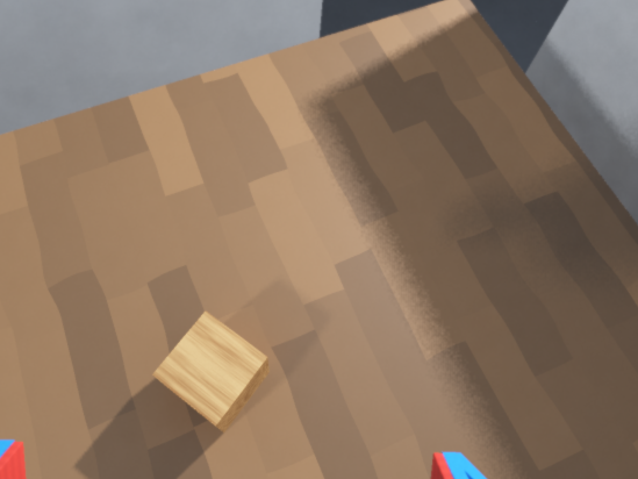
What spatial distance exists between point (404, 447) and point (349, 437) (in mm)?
26

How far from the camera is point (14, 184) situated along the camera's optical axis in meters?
0.30

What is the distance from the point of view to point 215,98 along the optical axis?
329 millimetres

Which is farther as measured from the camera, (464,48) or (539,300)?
(464,48)

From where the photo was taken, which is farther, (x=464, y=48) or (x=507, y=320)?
(x=464, y=48)

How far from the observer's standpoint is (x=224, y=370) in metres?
0.23

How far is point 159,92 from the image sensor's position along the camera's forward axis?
0.33m

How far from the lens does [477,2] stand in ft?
4.47

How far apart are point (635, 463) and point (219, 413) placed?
193 mm

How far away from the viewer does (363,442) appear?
254 mm

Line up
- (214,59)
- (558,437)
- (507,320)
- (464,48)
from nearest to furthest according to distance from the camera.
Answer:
(558,437) < (507,320) < (464,48) < (214,59)

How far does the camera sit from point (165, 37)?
60.1 cm

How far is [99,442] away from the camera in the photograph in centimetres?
24.7

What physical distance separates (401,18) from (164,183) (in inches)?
7.65

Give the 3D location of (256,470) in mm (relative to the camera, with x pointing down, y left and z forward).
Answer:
(104, 28, 246)

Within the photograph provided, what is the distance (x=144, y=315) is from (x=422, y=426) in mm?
146

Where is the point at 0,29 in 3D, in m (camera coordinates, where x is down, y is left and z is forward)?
(-0.201, 0.305, 0.508)
